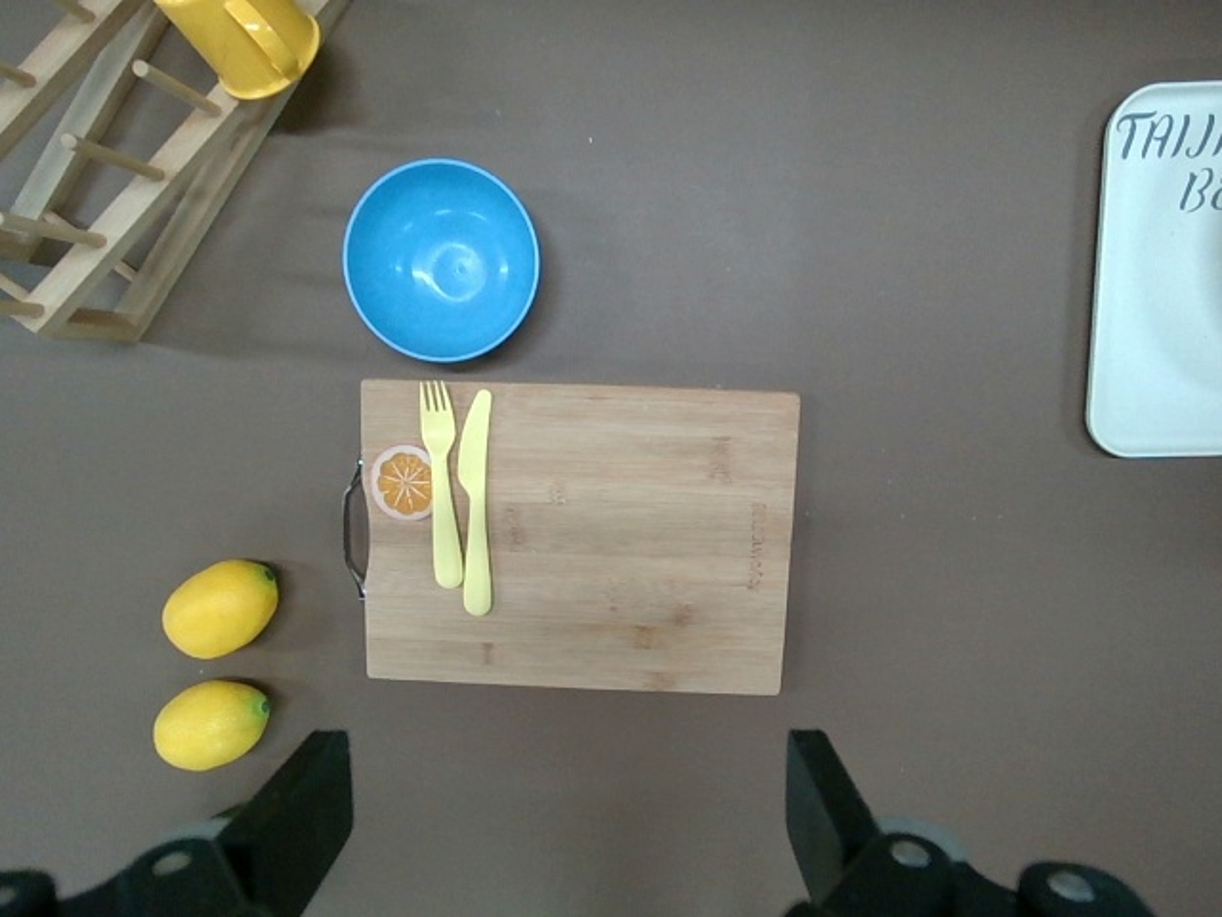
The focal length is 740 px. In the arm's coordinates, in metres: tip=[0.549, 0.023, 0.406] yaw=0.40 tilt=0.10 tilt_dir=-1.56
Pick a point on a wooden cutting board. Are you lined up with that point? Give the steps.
Wooden cutting board: pixel (642, 501)
Where the gripper would land: (622, 456)
Offset right in the picture ≈ 0.015 m
Offset up in the picture ≈ -0.034 m
Picture right, in the arm's axes = (cos(yaw), sin(yaw)) = (cos(0.40), sin(0.40)) = (0.921, 0.389)
Picture up, in the arm's axes = (-sin(yaw), cos(yaw)) = (-0.389, 0.921)
Move = offset right × picture right + offset up × picture up = 0.015 × (0.921, 0.389) + (-0.034) × (-0.389, 0.921) = (0.027, -0.025) m
Goal = tip + move = (0.549, 0.023) + (0.027, -0.025) = (0.576, -0.002) m
Distance to move = √(0.027² + (-0.025)²) = 0.037 m
Lined up (within 0.02 m)? 0.037 ≥ 0.02, so no
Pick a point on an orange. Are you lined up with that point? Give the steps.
Orange: pixel (401, 478)
Where the gripper would land: (622, 456)
Offset right in the picture ≈ -0.166 m
Offset up in the picture ≈ -0.013 m
Picture right, in the arm's axes = (cos(yaw), sin(yaw)) = (cos(0.40), sin(0.40)) = (0.921, 0.389)
Picture up, in the arm's axes = (-sin(yaw), cos(yaw)) = (-0.389, 0.921)
Move = offset right × picture right + offset up × picture up = -0.166 × (0.921, 0.389) + (-0.013) × (-0.389, 0.921) = (-0.148, -0.077) m
Goal = tip + move = (0.549, 0.023) + (-0.148, -0.077) = (0.401, -0.054) m
Distance to move = √((-0.148)² + (-0.077)²) = 0.167 m
Lined up (within 0.02 m)? 0.167 ≥ 0.02, so no
